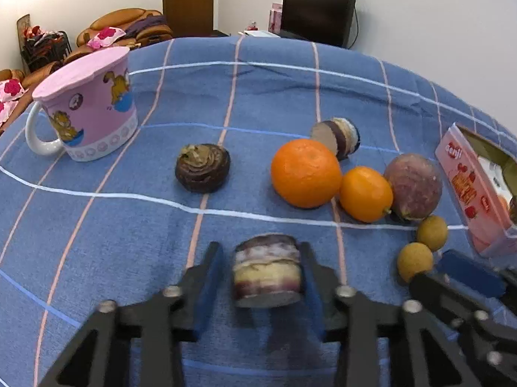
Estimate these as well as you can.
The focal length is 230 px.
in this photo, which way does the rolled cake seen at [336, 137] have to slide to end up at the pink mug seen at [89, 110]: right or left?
left
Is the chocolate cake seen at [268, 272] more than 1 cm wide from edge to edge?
yep
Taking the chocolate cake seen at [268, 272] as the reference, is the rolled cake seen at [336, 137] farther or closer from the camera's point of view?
farther
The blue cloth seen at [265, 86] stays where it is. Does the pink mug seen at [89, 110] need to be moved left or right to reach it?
right
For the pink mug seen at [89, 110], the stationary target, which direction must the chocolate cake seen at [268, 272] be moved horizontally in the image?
left
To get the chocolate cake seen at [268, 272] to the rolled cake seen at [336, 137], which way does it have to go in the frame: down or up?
up
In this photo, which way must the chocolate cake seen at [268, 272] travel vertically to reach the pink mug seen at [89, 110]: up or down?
up
